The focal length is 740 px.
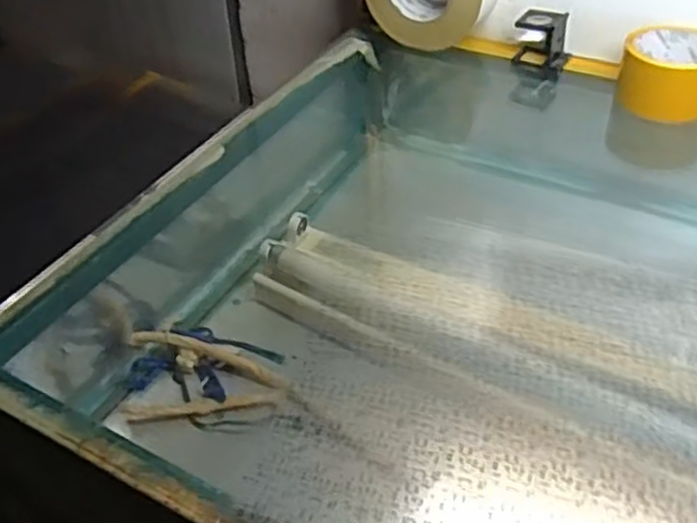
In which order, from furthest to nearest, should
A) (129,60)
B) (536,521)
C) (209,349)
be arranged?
(129,60), (209,349), (536,521)

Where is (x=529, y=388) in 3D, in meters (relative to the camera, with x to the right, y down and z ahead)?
(0.117, 0.082, 0.481)

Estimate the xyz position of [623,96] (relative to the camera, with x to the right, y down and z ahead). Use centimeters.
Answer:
(28.5, -17.1, 77.2)

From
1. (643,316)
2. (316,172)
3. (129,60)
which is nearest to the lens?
(643,316)

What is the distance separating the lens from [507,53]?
0.854 metres

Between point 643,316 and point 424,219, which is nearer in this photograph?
point 643,316

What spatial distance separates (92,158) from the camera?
1.129 metres

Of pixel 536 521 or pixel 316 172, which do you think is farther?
pixel 316 172

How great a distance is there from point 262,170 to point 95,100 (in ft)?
1.360

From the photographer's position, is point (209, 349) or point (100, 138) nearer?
point (209, 349)

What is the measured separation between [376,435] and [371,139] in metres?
0.630

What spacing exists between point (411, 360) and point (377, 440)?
2.78 inches

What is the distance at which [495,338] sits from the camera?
515mm

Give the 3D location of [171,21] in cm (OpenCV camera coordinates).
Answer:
(-30.6, -41.5, 126.8)

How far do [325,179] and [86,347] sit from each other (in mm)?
376

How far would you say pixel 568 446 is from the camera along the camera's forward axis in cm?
44.7

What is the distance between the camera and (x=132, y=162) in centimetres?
112.5

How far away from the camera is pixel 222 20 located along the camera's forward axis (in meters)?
1.206

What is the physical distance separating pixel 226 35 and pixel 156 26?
16.5cm

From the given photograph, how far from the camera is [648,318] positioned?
0.529 meters

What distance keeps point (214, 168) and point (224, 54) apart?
1.973ft

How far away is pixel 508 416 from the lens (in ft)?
1.526

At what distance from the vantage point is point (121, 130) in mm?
1170
